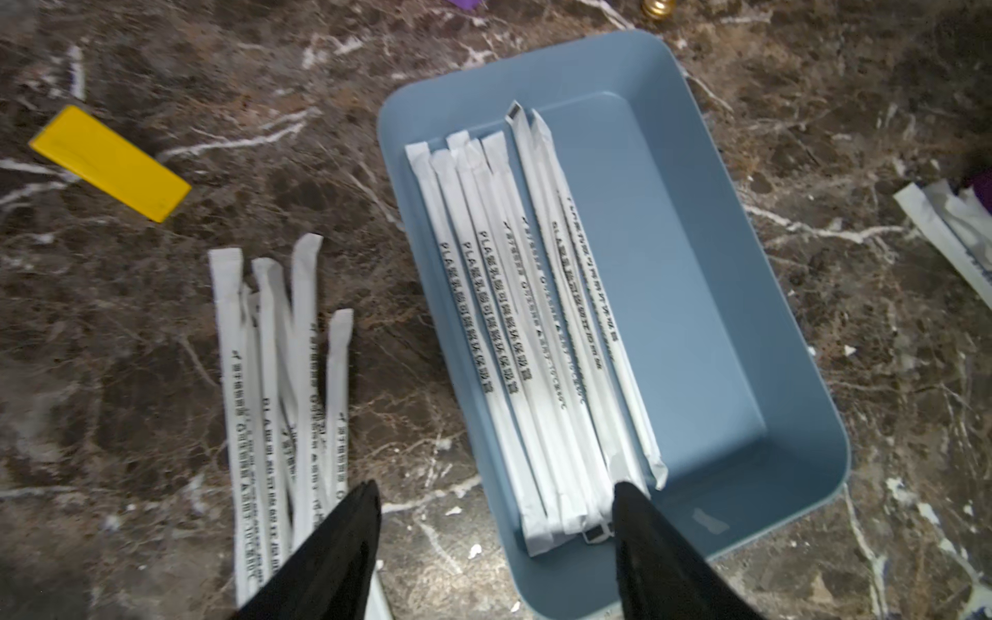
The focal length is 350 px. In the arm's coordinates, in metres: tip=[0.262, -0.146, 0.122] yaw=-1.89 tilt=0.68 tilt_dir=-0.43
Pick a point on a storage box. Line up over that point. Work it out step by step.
Storage box: pixel (697, 300)
Going straight down, the gripper lands at: (473, 447)
Error right in the image ≈ 0.149 m
Error up in the image ≈ 0.077 m
Image right, in the arm's axes = (cos(yaw), sin(yaw)) = (cos(-1.89), sin(-1.89)) = (-0.314, -0.949)
Image up, in the arm's axes = (-sin(yaw), cos(yaw)) = (0.949, -0.314)
Move = error right · image right + error up · image up = 0.149 · (-0.314, -0.949) + 0.077 · (0.949, -0.314) = (0.026, -0.166) m
Target = tip + move = (0.262, -0.146) + (0.026, -0.166) = (0.288, -0.312) m
Distance to move = √(0.026² + (-0.166)²) = 0.168 m
Lined up to begin with (within 0.02 m)? 0.168 ≥ 0.02, so no
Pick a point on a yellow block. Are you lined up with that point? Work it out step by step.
Yellow block: pixel (109, 161)
Going straight down, the gripper lands at: (473, 447)
Error right in the image ≈ -0.205 m
Error up in the image ≈ 0.142 m
Image right, in the arm's axes = (cos(yaw), sin(yaw)) = (cos(-1.89), sin(-1.89)) = (-0.314, -0.949)
Image up, in the arm's axes = (-sin(yaw), cos(yaw)) = (0.949, -0.314)
Move = error right · image right + error up · image up = -0.205 · (-0.314, -0.949) + 0.142 · (0.949, -0.314) = (0.199, 0.150) m
Target = tip + move = (0.262, -0.146) + (0.199, 0.150) = (0.461, 0.004) m
Distance to move = √(0.199² + 0.150²) = 0.249 m
Lined up (within 0.02 m)? 0.249 ≥ 0.02, so no
